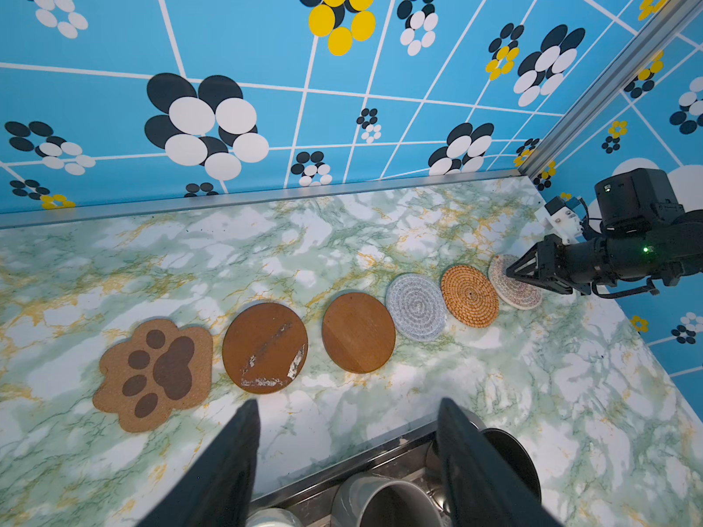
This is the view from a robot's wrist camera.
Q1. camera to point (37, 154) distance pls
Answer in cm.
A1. approximately 36.8 centimetres

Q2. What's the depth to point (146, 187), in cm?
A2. approximately 46.0 centimetres

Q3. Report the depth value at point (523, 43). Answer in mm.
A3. approximately 458 millimetres

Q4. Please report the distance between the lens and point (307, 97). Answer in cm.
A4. approximately 42.3 centimetres

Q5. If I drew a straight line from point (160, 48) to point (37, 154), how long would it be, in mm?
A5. approximately 219 millimetres

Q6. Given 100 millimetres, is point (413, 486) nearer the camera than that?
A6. no

